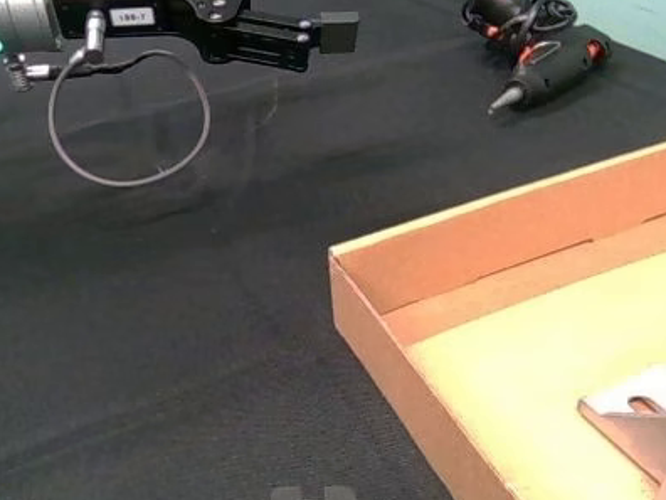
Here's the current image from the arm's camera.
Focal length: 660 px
In this image, the depth of the surface at <296, 152> is roughly 41.4 centimeters.
The surface at <126, 425> has a depth from the camera of 24.8 centimeters.
Of the surface at <162, 96> and the surface at <370, 194>, the camera is closer to the surface at <370, 194>.
The z-distance from the camera to the surface at <7, 374> is 27.0 centimeters.
